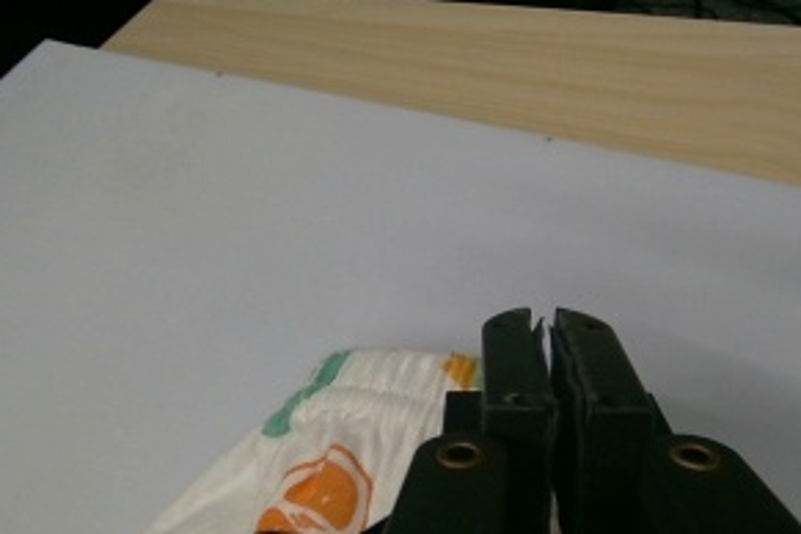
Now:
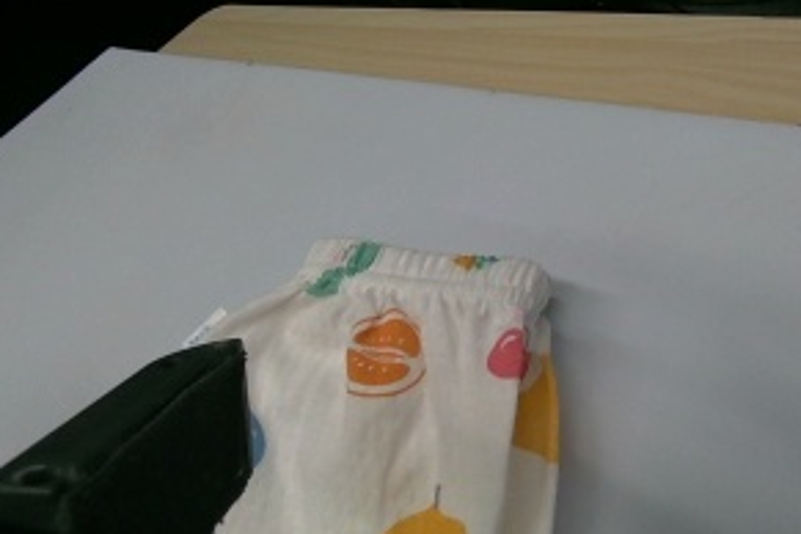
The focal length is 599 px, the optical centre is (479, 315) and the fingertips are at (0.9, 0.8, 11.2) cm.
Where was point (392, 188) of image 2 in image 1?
[418, 281]
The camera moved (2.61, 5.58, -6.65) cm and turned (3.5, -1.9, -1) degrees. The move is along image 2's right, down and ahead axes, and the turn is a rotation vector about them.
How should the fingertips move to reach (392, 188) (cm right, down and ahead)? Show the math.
In image 1: (418, 281)
Lens distortion: small
Without the rotation = (418, 281) rotated by (-3.5, 1.9, 1) degrees = (438, 317)
Disparity in y = 317 − 188 = 129 px
Pixels from centre = 317 − 315 = 2 px
Depth = (focal length × move down − pixels from centre × move ahead) ÷ disparity = (599 × 5.58 − 2 × (-6.65)) ÷ 129 = (3342.42 − (-13.3)) ÷ 129 = 3355.72 ÷ 129 = 26.0 cm
Right of the camera = (x − centre x) × depth ÷ focal length = (392 − 479) × 26.0 ÷ 599 = -3.8 cm
Down from the camera = (y − centre y) × depth ÷ focal length = (188 − 315) × 26.0 ÷ 599 = -5.5 cm
Offset = (right, down, depth) − fingertips = (-3.8, -5.5, 26.0) − (0.9, 0.8, 11.2) = (-4.7, -6.3, 14.8) cm
If I closed now, would that point be between the fingertips? no
